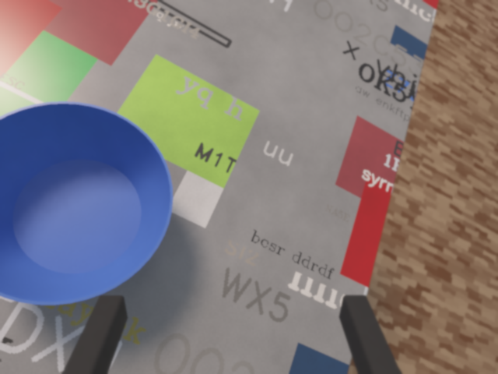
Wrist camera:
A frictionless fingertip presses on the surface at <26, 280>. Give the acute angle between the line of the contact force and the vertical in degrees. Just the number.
66
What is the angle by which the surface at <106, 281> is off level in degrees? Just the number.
70
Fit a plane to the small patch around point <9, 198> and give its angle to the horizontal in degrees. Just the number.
55
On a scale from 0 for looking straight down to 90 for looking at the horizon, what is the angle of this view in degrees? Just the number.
24
